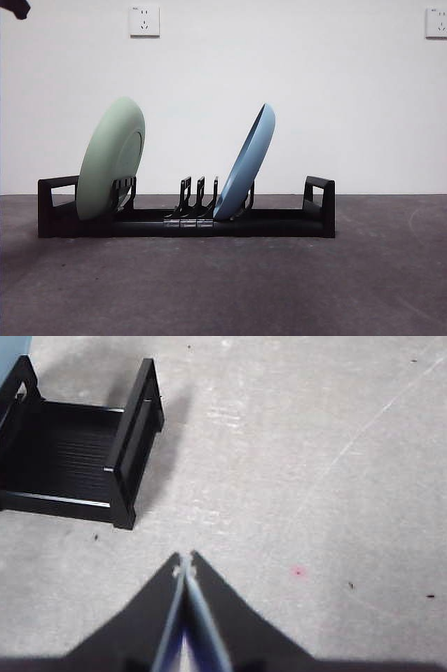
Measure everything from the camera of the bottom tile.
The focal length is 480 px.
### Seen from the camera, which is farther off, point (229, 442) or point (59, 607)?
Point (229, 442)

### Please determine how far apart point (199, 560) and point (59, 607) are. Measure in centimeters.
Around 26.1 cm

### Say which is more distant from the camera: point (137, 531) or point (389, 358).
Point (389, 358)

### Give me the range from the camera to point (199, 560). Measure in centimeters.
Around 12.6 cm

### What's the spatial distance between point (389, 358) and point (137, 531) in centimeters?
Around 30.3 cm

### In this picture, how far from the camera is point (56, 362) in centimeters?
Around 50.0 cm

